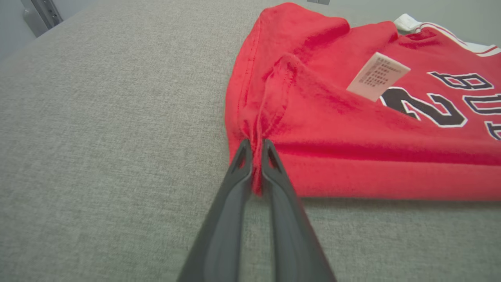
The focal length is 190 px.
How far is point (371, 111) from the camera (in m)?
0.147
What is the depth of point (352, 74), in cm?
18.0
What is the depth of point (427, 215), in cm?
12.4
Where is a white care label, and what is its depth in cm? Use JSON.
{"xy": [377, 76], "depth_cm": 13.4}
